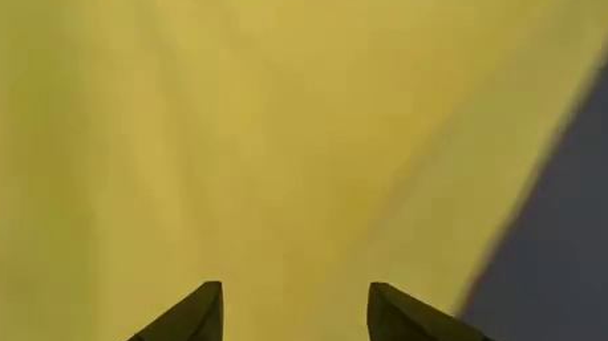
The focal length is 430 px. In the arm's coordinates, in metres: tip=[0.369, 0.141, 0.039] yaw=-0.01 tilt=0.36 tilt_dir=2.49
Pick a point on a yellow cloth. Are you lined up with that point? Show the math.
Yellow cloth: pixel (36, 143)
Going straight down, the gripper lands at: (327, 271)
Offset right in the image ≈ -0.111 m
Offset up in the image ≈ 0.045 m
Image right, in the arm's axes = (cos(yaw), sin(yaw)) = (cos(-0.01), sin(-0.01)) = (1.000, -0.010)
Image up, in the arm's axes = (-sin(yaw), cos(yaw)) = (0.010, 1.000)
Move = offset right · image right + offset up · image up = -0.111 · (1.000, -0.010) + 0.045 · (0.010, 1.000) = (-0.111, 0.046) m
Target = tip + move = (0.369, 0.141) + (-0.111, 0.046) = (0.258, 0.187) m
Distance to move = √((-0.111)² + 0.046²) = 0.120 m
Lined up (within 0.02 m)? 0.120 ≥ 0.02, so no
